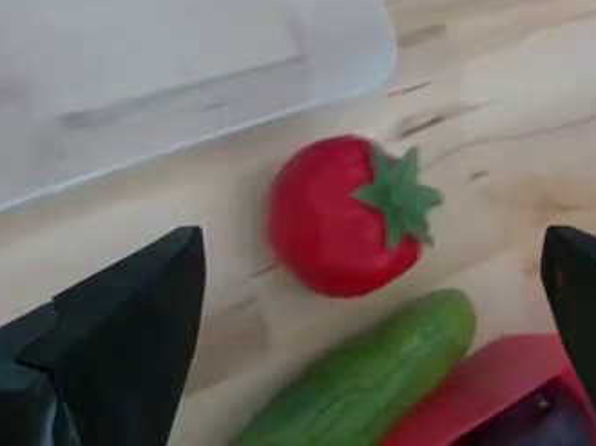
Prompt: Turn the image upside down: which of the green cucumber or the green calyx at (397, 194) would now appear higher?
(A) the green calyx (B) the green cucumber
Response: B

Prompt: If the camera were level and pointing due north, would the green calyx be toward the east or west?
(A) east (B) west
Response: A

